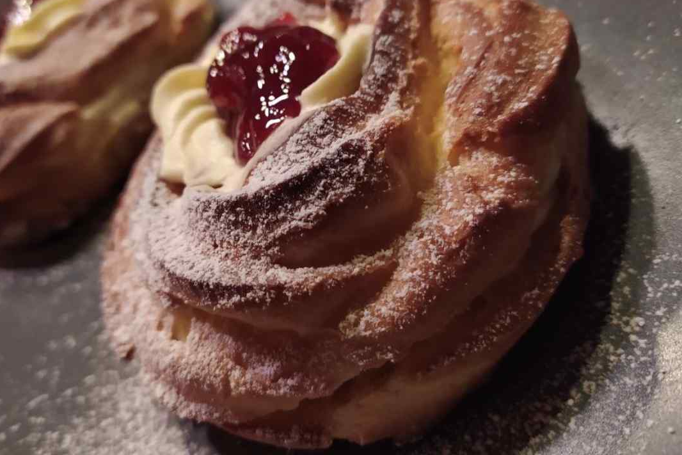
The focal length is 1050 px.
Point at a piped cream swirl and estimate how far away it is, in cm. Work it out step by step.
Location: (206, 128)
Edge pixels: (162, 150), (370, 50)
Span in pixels = sqrt((370 - 162)**2 + (150 - 50)**2) = 231 px
Physical span ~ 3.8 cm
Depth = focal length * physical span / span in pixels = 1050 * 3.8 / 231 = 17.3 cm
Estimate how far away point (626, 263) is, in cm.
15.4
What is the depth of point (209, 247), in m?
0.159
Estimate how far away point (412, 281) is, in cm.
14.6
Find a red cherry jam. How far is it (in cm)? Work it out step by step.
Location: (266, 78)
Edge pixels: (229, 134), (306, 27)
Span in pixels = sqrt((306 - 229)**2 + (134 - 27)**2) = 132 px
Physical span ~ 2.1 cm
Depth = focal length * physical span / span in pixels = 1050 * 2.1 / 132 = 16.7 cm
